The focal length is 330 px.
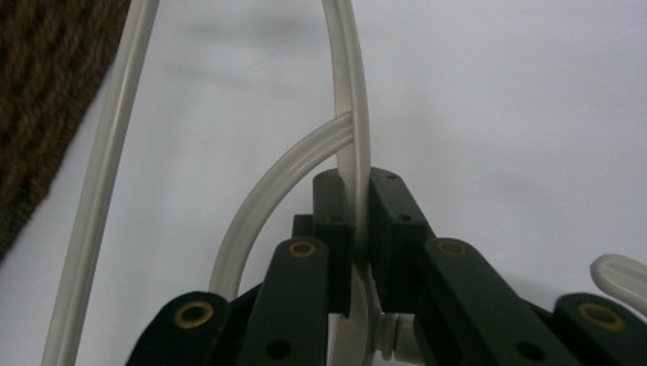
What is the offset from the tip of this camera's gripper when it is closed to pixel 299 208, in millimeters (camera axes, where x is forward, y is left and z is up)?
(48, 20, -3)

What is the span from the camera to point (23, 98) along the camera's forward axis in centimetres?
16.3

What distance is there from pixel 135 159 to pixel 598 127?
226mm

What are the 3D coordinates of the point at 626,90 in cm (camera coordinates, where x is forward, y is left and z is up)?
(14.3, -13.2, 4.0)

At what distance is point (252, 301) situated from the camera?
69 millimetres

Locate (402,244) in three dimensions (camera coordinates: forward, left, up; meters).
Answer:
(0.078, -0.019, -0.014)

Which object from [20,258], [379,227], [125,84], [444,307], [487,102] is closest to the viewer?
[444,307]

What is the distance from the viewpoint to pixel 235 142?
0.172 m

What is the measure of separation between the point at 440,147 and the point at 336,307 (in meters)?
0.100

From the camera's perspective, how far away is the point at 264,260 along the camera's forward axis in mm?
156

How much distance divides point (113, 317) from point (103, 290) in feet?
0.050

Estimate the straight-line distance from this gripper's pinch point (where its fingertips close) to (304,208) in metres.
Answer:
0.050

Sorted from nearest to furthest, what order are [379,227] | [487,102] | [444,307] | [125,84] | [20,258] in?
[444,307] → [379,227] → [125,84] → [487,102] → [20,258]

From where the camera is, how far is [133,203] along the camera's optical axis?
0.574 ft

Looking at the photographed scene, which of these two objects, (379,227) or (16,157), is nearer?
(379,227)

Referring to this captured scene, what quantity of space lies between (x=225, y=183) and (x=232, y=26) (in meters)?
0.092

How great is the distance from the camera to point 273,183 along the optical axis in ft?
0.322

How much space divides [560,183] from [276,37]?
0.155 metres

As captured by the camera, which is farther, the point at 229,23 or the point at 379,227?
the point at 229,23

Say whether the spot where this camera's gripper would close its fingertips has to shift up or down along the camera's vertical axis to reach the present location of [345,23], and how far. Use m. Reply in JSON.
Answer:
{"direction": "up", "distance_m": 0.060}

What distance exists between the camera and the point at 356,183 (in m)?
0.097

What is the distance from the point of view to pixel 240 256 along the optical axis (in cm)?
9.6

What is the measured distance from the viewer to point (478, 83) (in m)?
0.155

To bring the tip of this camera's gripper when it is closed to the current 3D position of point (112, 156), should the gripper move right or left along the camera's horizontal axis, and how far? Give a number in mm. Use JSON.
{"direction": "left", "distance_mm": 84}

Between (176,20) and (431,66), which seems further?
(176,20)

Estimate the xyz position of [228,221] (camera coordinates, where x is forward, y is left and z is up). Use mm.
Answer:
(163, 46, -19)
